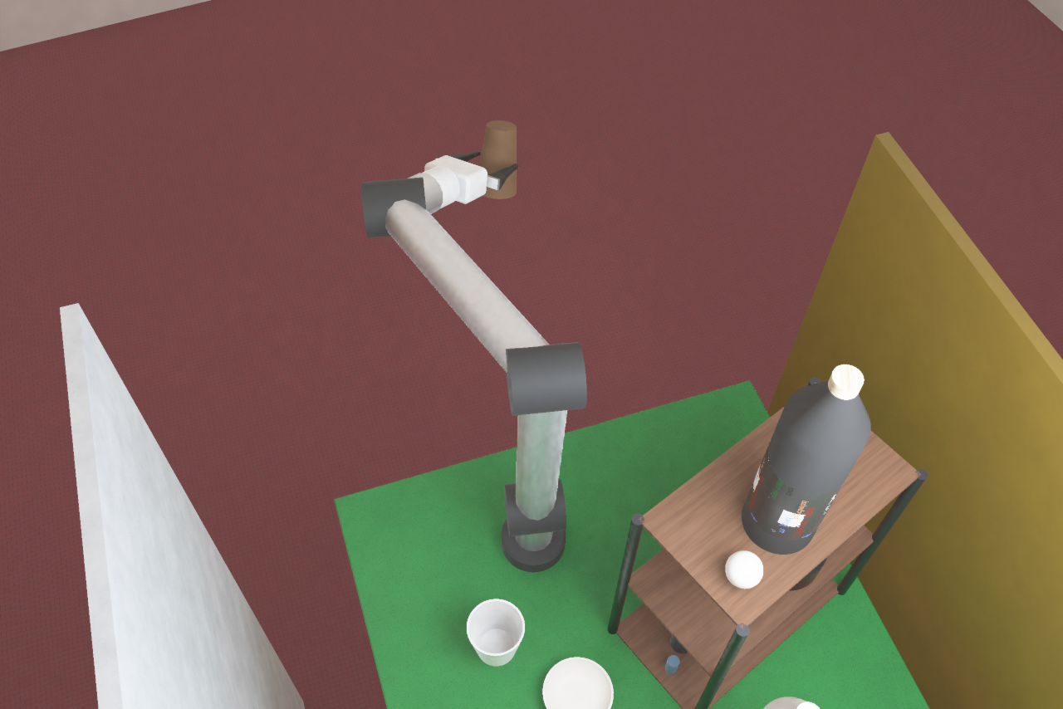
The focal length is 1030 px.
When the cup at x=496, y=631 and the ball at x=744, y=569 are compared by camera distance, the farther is the cup.
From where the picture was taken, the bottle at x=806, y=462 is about 1.0 meters away.
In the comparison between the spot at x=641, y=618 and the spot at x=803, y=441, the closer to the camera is the spot at x=803, y=441.
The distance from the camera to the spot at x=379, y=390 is 2.9 meters.
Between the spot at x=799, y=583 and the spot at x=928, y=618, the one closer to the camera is the spot at x=799, y=583.
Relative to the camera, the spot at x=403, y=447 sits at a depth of 2.8 meters.
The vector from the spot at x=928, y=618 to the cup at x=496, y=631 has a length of 0.7 meters.
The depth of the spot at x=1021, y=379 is 1.2 meters.
